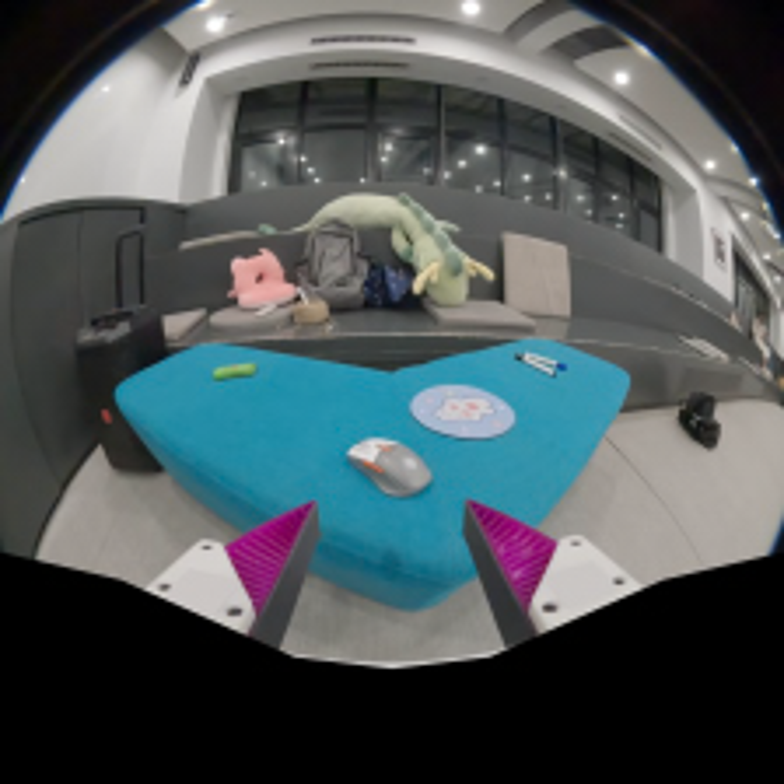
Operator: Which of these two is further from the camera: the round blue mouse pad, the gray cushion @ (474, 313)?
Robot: gray cushion
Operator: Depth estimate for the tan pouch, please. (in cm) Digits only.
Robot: 117.1
